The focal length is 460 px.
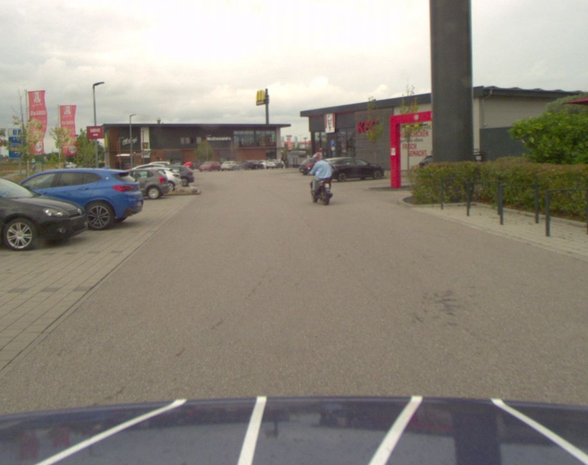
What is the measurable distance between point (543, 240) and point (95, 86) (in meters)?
21.5

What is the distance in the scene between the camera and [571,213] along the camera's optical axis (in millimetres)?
9576

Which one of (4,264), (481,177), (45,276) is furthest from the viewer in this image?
(481,177)

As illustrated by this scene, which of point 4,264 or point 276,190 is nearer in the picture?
point 4,264

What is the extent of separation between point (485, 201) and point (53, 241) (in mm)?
10906

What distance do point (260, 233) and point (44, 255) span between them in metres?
4.44

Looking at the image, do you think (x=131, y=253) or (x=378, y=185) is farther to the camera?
(x=378, y=185)

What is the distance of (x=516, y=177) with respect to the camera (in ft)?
37.0

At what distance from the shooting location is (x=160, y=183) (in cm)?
2051

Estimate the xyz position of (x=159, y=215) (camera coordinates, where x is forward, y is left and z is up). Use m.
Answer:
(14.96, 4.49, 0.60)

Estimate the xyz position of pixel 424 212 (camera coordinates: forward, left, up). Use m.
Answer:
(12.70, -3.46, 0.60)

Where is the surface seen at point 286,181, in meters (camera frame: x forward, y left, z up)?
(32.00, 0.62, 3.64)

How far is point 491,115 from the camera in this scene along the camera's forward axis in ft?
102

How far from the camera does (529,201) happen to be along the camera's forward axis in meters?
10.9

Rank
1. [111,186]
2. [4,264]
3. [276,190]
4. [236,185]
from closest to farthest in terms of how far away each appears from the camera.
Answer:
[4,264], [111,186], [276,190], [236,185]

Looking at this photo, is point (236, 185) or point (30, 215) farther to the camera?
point (236, 185)

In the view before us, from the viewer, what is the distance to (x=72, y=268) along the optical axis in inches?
297

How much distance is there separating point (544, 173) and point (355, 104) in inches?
1312

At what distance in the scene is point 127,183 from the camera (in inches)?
427

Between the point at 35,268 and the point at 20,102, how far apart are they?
20817 mm

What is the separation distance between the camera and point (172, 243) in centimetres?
954

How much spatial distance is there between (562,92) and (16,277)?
119ft

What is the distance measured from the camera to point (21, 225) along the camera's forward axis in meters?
8.29
